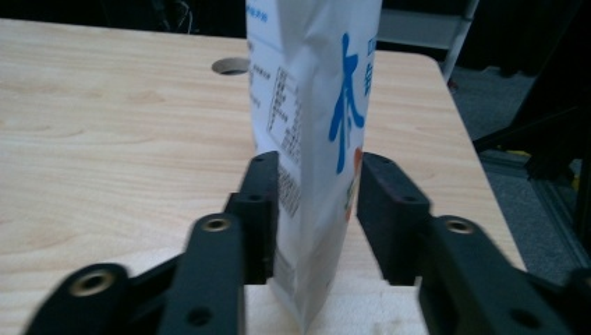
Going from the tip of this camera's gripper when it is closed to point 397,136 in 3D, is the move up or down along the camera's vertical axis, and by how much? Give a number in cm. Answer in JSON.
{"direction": "up", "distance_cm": 3.7}

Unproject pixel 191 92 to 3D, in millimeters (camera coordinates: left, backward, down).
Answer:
(107, -315, -79)

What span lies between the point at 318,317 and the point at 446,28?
1.538 metres

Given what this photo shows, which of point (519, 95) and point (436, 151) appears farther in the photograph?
point (519, 95)

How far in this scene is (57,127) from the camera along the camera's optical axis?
26.7cm

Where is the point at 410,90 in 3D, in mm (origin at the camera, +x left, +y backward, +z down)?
(-126, -327, -85)

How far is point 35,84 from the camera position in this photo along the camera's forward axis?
32.1cm

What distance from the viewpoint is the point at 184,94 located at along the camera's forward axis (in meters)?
0.311

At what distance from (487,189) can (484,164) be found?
43.57 inches

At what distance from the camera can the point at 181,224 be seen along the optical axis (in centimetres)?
19.5

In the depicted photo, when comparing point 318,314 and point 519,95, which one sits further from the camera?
point 519,95

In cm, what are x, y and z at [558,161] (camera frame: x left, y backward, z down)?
(-91.1, -103.5, -2.5)

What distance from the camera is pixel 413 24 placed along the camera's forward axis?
1.374 meters

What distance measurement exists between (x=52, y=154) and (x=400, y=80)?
34.4cm

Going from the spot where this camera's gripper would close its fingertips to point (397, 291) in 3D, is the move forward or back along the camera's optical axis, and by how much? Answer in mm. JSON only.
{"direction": "forward", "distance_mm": 54}

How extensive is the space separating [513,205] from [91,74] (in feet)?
3.955

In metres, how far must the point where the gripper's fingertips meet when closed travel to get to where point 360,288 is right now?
0.084

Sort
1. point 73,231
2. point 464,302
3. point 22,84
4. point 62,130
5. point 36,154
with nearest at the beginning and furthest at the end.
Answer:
1. point 464,302
2. point 73,231
3. point 36,154
4. point 62,130
5. point 22,84

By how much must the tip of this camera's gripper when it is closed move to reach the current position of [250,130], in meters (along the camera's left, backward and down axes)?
(0.048, -0.156, -0.042)

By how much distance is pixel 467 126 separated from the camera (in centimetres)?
130.0

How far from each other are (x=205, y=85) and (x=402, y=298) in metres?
0.274

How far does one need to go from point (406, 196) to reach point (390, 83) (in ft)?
0.951

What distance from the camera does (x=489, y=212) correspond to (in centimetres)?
20.7

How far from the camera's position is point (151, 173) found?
227mm

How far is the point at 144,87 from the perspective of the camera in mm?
321

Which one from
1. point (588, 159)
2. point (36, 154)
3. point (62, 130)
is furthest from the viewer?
point (588, 159)

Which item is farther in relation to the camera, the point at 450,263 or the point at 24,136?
the point at 24,136
